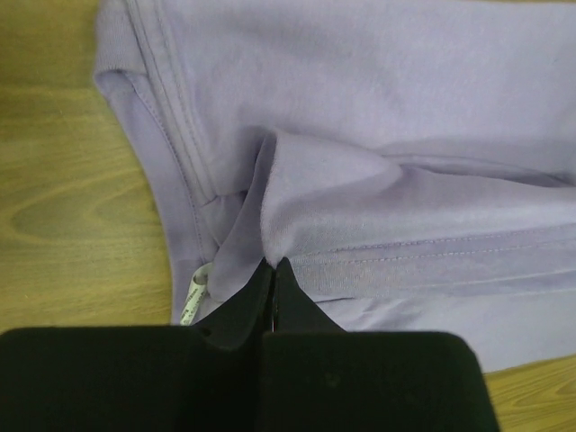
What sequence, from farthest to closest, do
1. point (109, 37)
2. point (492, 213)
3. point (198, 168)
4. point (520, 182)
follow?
1. point (520, 182)
2. point (492, 213)
3. point (198, 168)
4. point (109, 37)

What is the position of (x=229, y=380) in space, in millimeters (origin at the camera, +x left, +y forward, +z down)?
(9, 51, 23)

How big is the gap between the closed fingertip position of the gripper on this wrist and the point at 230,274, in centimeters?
3.4

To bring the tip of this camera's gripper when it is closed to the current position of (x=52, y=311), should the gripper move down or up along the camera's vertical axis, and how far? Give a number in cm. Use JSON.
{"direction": "down", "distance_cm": 2.5}

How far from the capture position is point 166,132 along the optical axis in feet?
0.49

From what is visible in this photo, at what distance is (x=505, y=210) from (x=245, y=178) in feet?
0.44

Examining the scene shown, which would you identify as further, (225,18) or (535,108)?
(535,108)

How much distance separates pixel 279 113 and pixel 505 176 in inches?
5.48

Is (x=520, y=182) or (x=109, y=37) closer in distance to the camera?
(x=109, y=37)

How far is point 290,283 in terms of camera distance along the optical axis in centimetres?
11.0

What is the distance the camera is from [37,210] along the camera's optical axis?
15.1 centimetres

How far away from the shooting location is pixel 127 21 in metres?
0.13

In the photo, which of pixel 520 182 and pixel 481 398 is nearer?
pixel 481 398

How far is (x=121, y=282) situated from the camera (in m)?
0.17

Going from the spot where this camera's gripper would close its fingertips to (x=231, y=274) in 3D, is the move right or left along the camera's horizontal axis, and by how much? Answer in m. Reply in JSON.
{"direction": "left", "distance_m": 0.022}

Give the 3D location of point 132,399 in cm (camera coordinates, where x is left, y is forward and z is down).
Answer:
(1.3, 3.0, 1.5)

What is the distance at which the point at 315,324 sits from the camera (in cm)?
8.0

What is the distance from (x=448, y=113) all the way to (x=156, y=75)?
14.1 centimetres

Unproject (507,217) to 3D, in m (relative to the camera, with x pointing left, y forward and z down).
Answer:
(-0.114, 0.183, -0.002)

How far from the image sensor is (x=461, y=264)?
0.20 m

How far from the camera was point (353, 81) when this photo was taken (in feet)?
0.53

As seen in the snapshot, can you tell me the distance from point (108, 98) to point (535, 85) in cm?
21.3

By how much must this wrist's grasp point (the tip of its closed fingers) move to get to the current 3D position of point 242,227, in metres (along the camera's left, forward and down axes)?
(0.016, 0.016, -0.015)

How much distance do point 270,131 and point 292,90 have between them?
0.02 metres

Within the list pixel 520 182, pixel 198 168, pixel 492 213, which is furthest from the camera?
pixel 520 182

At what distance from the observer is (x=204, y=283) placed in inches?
6.81

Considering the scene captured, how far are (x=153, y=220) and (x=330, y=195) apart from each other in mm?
84
